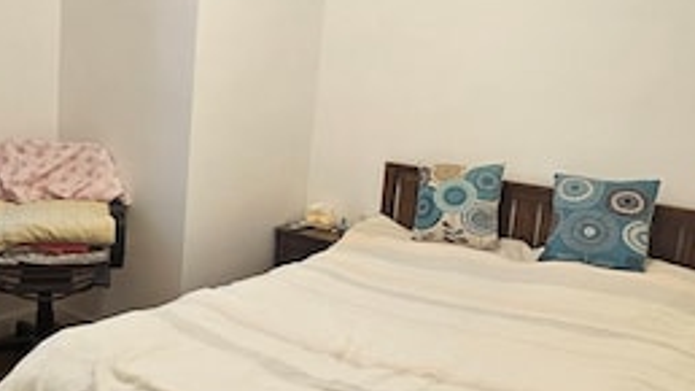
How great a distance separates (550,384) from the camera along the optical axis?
1.76 meters

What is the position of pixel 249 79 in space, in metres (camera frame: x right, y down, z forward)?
(-0.45, -0.52, 3.23)

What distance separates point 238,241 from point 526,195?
136 cm

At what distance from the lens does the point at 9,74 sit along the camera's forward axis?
315cm

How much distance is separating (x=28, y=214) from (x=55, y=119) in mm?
730

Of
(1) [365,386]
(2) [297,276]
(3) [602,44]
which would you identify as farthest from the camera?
(3) [602,44]

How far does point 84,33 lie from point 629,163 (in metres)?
2.48

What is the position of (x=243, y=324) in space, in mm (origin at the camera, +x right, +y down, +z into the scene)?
(-295, 371, 2007)

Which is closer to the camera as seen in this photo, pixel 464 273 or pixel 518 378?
pixel 518 378

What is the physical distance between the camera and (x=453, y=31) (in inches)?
130

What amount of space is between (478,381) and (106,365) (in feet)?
2.97

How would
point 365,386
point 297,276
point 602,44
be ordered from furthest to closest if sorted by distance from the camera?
point 602,44 > point 297,276 > point 365,386

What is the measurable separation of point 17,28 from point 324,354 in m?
2.22

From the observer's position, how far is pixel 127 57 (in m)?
3.14

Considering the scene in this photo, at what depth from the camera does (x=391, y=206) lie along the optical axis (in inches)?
136

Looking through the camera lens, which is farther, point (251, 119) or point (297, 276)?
point (251, 119)

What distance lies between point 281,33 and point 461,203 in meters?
1.18

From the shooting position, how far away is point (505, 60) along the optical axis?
3.19m

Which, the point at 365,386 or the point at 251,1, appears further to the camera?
the point at 251,1

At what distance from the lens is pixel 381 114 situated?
11.6ft

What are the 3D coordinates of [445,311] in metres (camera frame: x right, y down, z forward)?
(0.32, 0.38, 2.31)

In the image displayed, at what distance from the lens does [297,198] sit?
372 cm

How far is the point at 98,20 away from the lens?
3.20 metres
